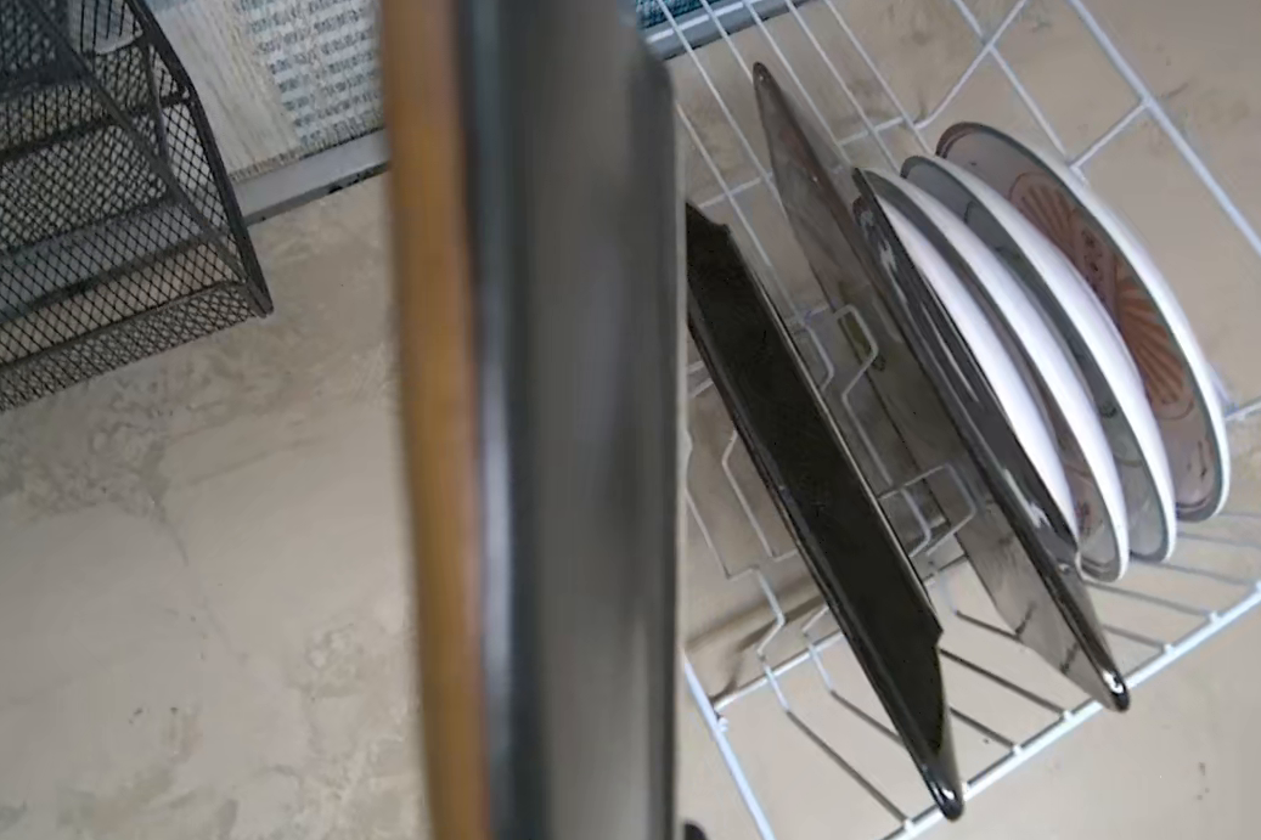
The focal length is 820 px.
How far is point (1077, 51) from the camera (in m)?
0.550
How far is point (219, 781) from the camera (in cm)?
38.3
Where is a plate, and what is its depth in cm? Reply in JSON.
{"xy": [1015, 169], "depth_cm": 32.5}
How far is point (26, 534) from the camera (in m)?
0.410
